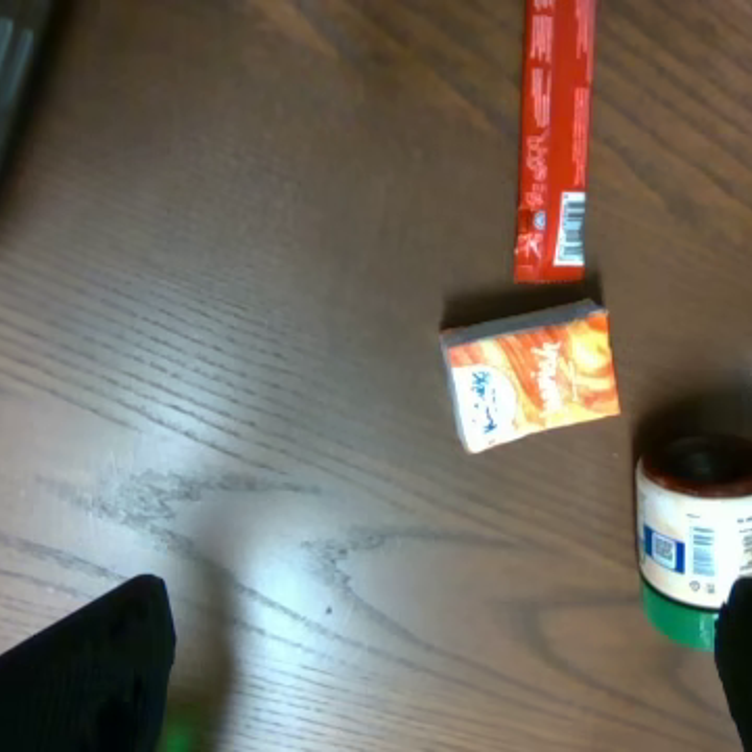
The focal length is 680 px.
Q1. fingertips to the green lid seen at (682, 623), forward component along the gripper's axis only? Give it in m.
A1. approximately 0.166 meters

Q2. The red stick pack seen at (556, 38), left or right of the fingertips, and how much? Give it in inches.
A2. 1.9 inches right

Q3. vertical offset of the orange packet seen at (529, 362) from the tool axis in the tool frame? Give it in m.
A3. 0.051 meters down

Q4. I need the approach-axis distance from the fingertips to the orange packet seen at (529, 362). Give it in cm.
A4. approximately 19.5 centimeters

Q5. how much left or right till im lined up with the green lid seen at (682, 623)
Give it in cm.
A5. 11.6 centimeters right

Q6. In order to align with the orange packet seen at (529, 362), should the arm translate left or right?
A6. right

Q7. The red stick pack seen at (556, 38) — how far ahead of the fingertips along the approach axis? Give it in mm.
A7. approximately 242 millimeters

